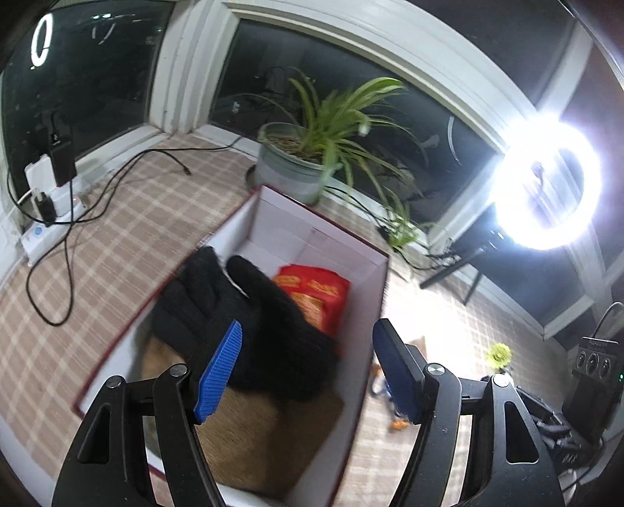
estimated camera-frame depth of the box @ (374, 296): 25.8 cm
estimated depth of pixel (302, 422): 18.8 cm
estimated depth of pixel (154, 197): 32.0 cm
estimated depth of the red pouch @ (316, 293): 27.2 cm
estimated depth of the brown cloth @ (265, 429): 17.4 cm
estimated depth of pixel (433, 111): 35.7 cm
